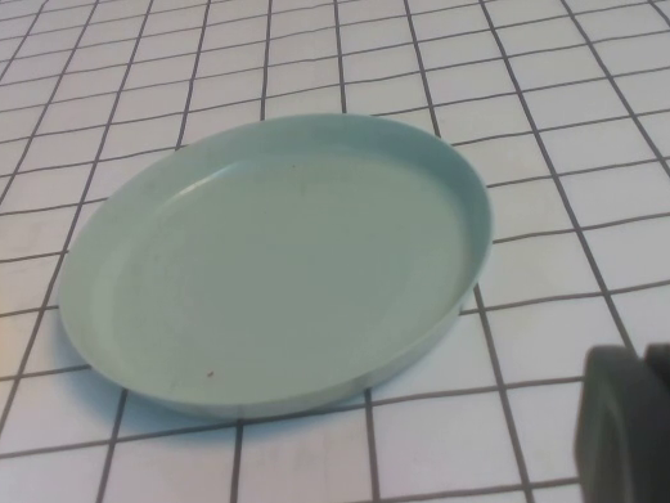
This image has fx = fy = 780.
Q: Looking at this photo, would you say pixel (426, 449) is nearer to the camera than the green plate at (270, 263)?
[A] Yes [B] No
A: A
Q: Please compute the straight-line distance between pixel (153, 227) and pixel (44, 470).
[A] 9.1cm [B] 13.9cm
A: B
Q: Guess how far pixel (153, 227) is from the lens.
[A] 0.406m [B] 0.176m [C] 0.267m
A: A
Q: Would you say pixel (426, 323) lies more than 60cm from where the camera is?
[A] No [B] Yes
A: A
